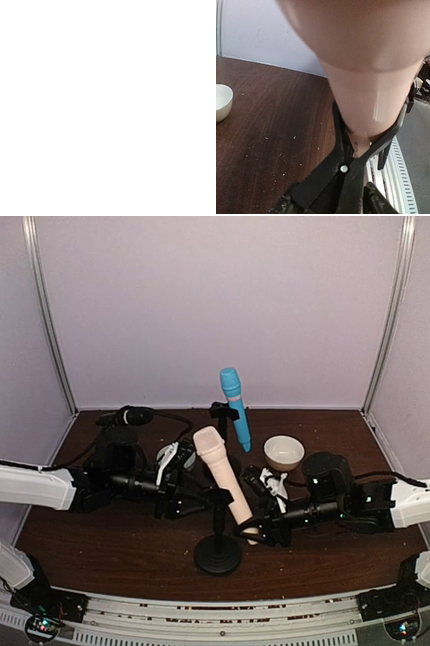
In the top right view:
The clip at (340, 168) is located 1.8 cm from the end effector's fingertips.
